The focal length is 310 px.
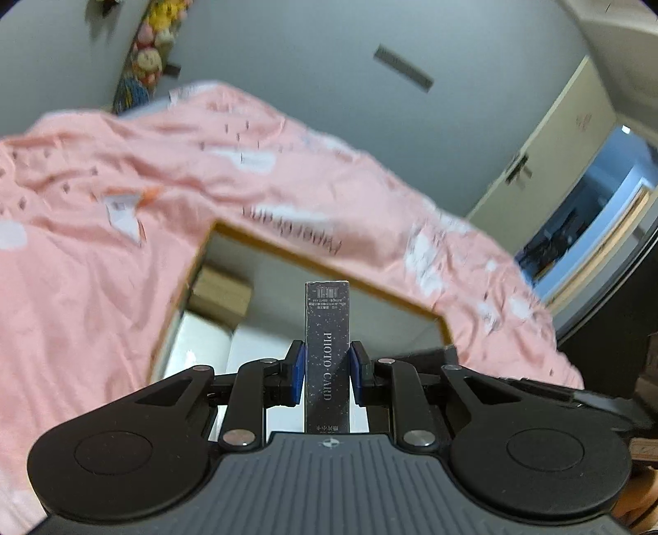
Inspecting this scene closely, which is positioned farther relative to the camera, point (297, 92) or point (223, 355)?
point (297, 92)

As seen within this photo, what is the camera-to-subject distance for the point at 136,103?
1.387m

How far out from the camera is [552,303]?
2.710 metres

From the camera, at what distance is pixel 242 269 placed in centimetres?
30.2

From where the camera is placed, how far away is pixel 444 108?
5.529 ft

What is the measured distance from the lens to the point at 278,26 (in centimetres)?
134.2

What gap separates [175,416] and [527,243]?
106.46 inches

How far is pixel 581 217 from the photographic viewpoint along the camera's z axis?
3.279 m

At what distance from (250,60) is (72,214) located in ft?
5.708

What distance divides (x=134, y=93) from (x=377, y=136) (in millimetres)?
1579

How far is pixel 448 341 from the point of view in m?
0.347

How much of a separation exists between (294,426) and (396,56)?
6.436 feet

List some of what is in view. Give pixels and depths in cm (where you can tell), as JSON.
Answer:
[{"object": "pink bedspread", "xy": [103, 264], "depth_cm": 23.9}, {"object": "bright blue doorway", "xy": [592, 222]}]

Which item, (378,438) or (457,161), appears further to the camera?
(457,161)

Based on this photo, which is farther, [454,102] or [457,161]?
[457,161]

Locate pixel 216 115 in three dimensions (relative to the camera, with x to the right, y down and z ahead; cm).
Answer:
(-25.7, -36.2, 59.2)

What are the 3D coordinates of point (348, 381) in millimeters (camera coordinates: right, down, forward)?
(9, 49, 137)

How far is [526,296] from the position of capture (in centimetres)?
86.6
